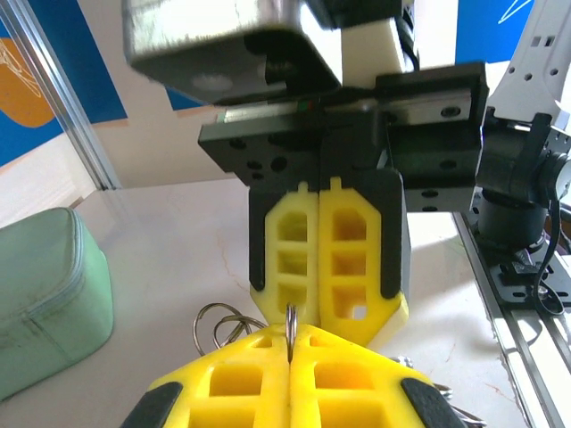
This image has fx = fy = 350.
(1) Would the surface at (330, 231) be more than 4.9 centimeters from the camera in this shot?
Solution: yep
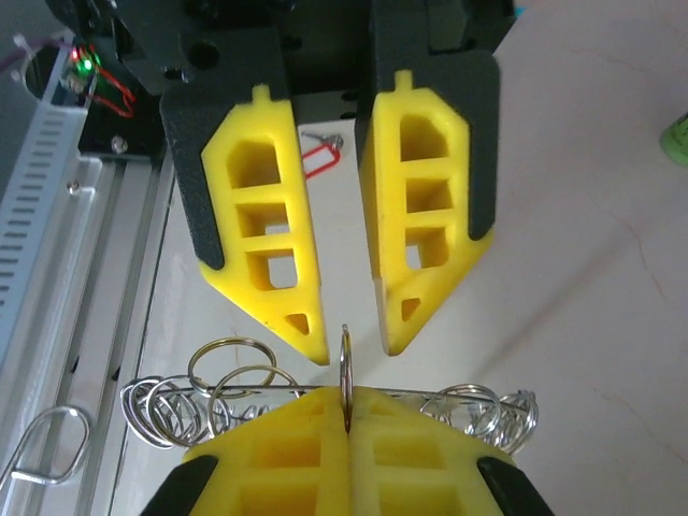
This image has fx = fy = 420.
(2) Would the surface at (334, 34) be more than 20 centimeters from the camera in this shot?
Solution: nope
